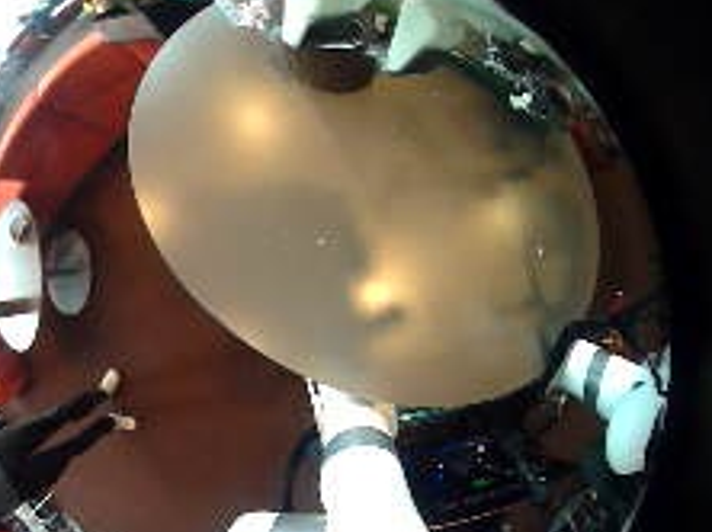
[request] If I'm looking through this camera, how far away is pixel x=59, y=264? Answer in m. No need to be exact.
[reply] About 0.77 metres.
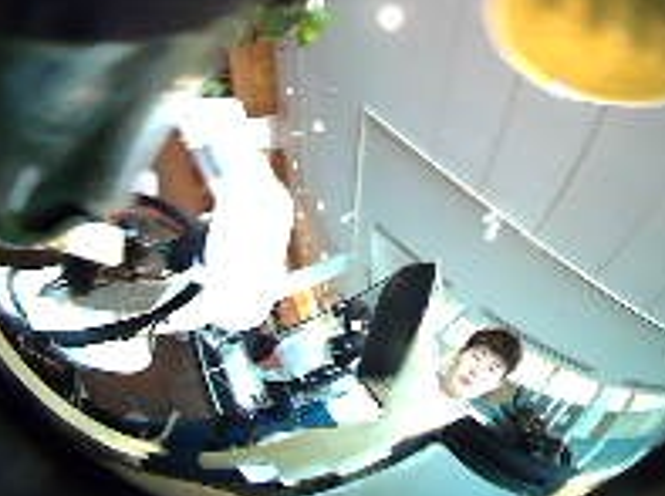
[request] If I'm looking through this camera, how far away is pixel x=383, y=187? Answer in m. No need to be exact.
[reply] About 3.10 metres.
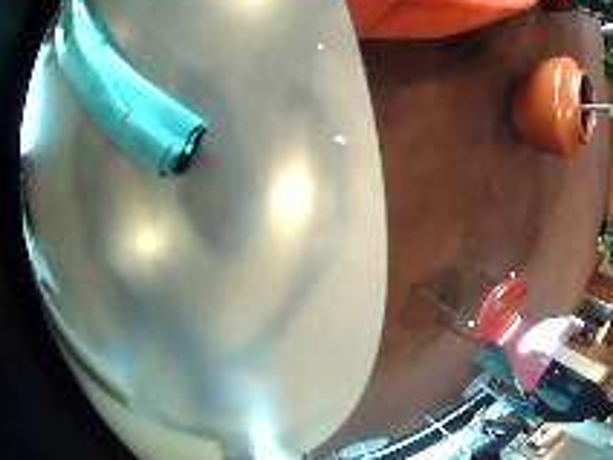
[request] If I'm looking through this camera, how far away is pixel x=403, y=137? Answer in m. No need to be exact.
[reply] About 0.86 metres.
